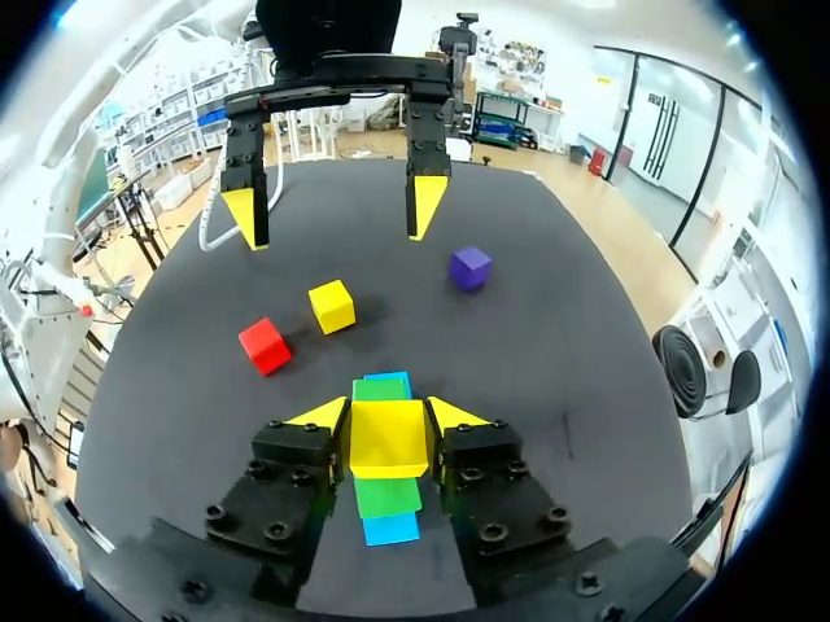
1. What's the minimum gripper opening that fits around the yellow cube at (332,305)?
3.2 centimeters
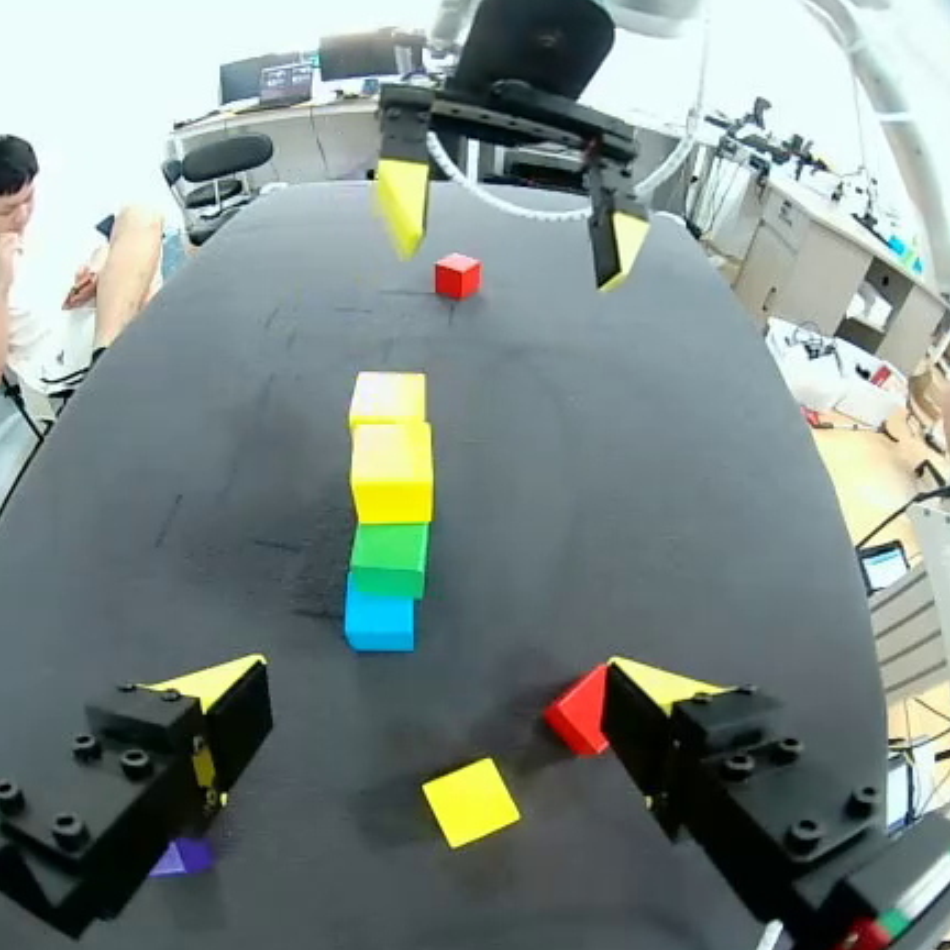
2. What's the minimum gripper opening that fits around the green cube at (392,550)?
3.0 centimeters
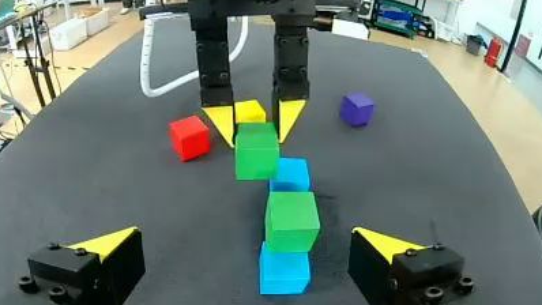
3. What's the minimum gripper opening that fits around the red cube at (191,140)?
3.6 centimeters
